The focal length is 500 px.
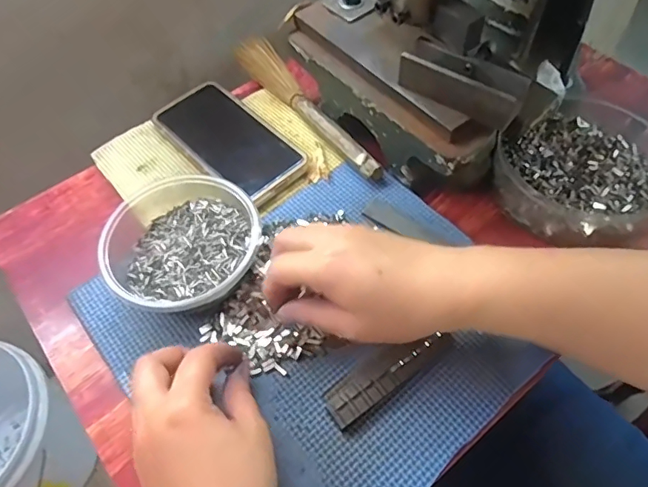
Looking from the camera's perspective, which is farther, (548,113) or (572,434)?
(572,434)

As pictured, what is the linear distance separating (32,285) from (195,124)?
0.198 m

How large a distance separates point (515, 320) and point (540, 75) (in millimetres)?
270

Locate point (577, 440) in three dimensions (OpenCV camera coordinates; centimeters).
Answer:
(22.2, 17.3, 43.7)

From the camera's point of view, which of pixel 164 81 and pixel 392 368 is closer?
pixel 392 368

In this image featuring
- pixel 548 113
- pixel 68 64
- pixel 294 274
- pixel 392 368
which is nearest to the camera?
pixel 294 274

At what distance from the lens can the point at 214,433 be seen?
0.262m

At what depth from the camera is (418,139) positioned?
1.257 ft

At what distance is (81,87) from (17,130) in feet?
0.318

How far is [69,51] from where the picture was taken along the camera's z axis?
60.6 cm

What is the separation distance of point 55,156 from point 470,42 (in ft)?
1.837

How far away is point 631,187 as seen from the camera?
414 millimetres

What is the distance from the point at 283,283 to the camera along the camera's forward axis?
1.011ft

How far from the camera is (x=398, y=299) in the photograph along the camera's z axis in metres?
0.283

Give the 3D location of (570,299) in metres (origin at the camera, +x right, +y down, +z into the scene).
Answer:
(0.139, 0.031, 0.280)

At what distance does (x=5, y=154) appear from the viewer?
0.643 m

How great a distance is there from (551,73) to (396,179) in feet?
0.565

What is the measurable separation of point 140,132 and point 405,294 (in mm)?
336

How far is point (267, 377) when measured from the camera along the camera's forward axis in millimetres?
346

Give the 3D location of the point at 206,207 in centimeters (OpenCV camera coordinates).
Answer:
(-9.4, -2.9, 39.7)

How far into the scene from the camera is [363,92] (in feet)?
1.340

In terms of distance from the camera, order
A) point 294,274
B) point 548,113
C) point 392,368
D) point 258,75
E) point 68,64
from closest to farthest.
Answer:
point 294,274
point 392,368
point 548,113
point 258,75
point 68,64

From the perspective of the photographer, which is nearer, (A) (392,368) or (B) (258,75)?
(A) (392,368)
